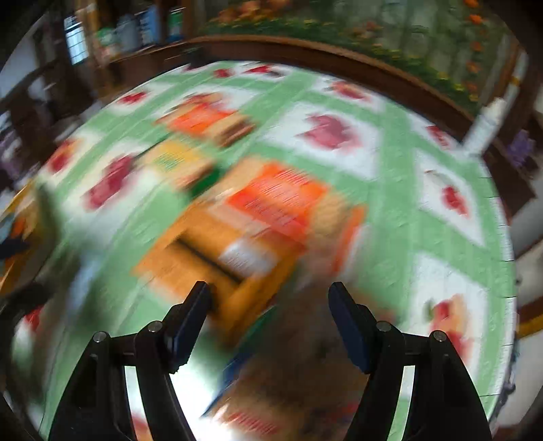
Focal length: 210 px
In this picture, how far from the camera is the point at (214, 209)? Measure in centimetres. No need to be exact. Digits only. 15
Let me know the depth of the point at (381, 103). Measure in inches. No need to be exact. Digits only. 12
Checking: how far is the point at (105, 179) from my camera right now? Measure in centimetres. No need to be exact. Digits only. 19
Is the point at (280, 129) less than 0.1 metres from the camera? no
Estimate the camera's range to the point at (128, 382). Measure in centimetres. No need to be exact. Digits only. 10
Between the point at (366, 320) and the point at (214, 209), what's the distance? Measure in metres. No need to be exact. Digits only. 0.12
